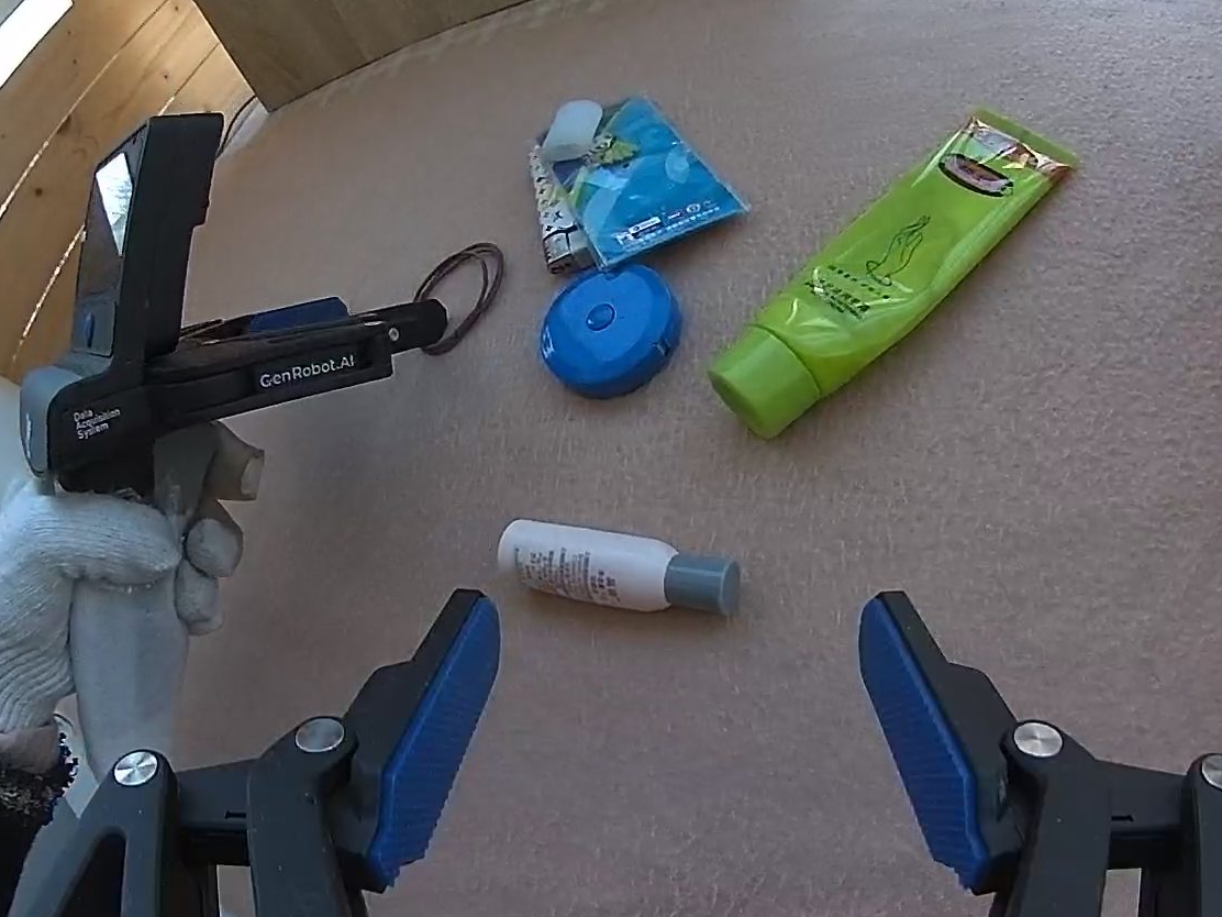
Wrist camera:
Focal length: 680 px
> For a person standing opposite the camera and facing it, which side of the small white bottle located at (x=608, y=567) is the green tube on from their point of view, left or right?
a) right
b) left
b) left
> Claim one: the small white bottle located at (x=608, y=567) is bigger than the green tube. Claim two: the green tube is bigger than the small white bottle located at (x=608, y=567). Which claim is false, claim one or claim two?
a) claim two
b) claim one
b) claim one
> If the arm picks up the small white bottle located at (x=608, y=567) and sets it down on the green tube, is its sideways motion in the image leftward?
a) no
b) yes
a) no
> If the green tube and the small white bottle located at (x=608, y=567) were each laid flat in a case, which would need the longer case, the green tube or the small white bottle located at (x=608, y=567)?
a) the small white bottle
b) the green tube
b) the green tube
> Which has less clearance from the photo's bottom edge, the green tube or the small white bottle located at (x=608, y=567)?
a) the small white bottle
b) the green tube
a) the small white bottle
